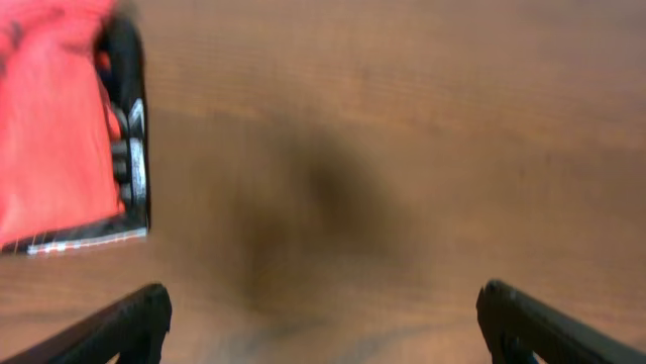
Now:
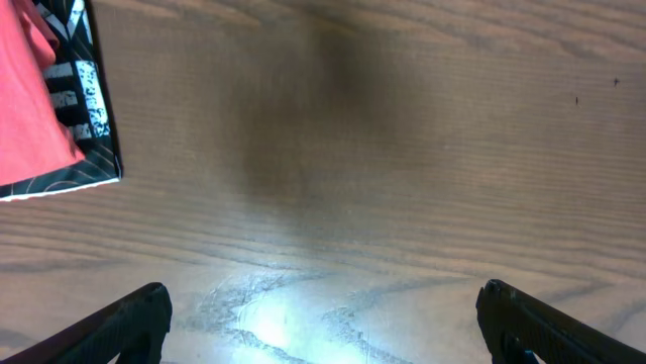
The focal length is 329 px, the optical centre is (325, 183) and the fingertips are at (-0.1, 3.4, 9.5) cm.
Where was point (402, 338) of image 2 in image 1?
out of view
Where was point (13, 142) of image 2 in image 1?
[76, 191]
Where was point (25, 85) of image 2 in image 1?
[97, 145]
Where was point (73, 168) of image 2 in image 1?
[112, 219]
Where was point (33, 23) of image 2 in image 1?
[111, 112]
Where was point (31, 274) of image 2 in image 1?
[48, 322]
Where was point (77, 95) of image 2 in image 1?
[127, 165]
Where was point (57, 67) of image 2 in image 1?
[117, 146]
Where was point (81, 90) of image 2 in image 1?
[130, 161]
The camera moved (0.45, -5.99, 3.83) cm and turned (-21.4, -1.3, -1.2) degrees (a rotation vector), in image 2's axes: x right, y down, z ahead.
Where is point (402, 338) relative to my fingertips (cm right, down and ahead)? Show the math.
Match in image 1: out of view, so can't triangulate
Depth ≈ 24.3 cm
Right of the camera = (x - centre x) · depth / focal length = (402 - 325) · 24.3 / 329 = 5.7 cm
Down from the camera = (y - centre y) · depth / focal length = (338 - 183) · 24.3 / 329 = 11.4 cm
From the fingertips = (right, down, depth) - fingertips = (5.7, 11.4, 24.3) - (-0.1, 3.4, 9.5) = (5.8, 8.0, 14.8) cm
Is that point where the fingertips would close? no
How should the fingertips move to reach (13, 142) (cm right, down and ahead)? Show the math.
Match in image 1: (76, 191)
Lens distortion: small
With the camera's turn undone = (76, 191) rotated by (21.4, 1.3, 1.2) degrees = (73, 59)
Shift in y = 59 - 142 = -83 px
Pixels from centre = 59 - 183 = -124 px
Depth = (focal length · move down - pixels from centre · move ahead) / shift = (329 · (-5.99) - (-124) · 3.83) / (-83) = (-1970.71 - (-474.92)) / (-83) = -1495.79 / (-83) = 18.0 cm
Right of the camera ≈ -17.3 cm
Down from the camera ≈ -2.3 cm
From the fingertips = (right, down, depth) - fingertips = (-17.3, -2.3, 18.0) - (-0.1, 3.4, 9.5) = (-17.2, -5.7, 8.5) cm
Is that point where the fingertips would close? no
